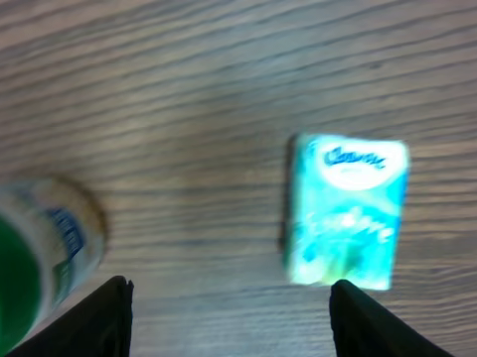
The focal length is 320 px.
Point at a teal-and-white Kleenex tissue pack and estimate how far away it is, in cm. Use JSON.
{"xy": [349, 178], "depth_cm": 15.1}
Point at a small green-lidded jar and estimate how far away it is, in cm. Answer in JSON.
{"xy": [14, 237], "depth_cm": 11.7}
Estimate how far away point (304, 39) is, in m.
0.168
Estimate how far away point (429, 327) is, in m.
0.192
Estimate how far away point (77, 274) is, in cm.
15.2
